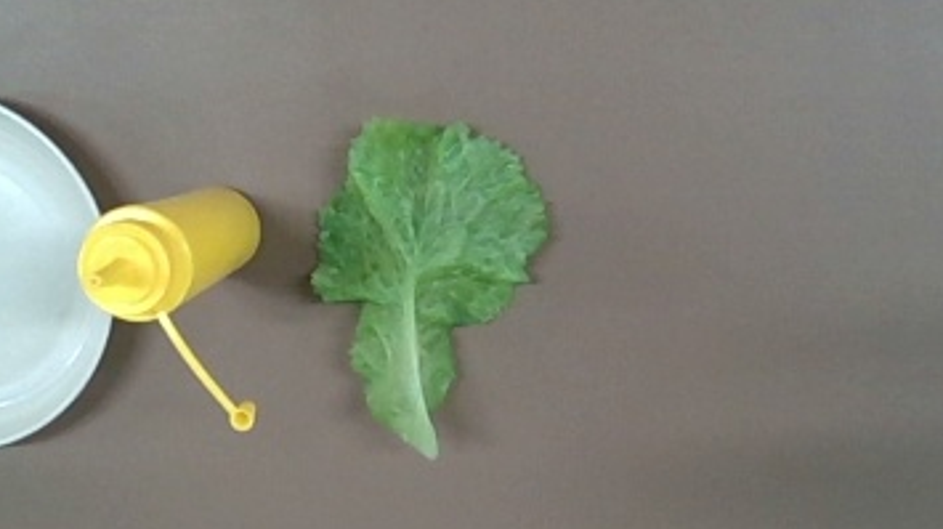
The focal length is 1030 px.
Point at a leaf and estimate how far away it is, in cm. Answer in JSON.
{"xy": [434, 224], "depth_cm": 52.7}
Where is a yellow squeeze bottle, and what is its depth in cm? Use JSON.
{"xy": [152, 256], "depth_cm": 40.5}
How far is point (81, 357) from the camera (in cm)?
55.5
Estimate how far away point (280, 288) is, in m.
0.56
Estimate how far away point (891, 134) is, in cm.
52.1
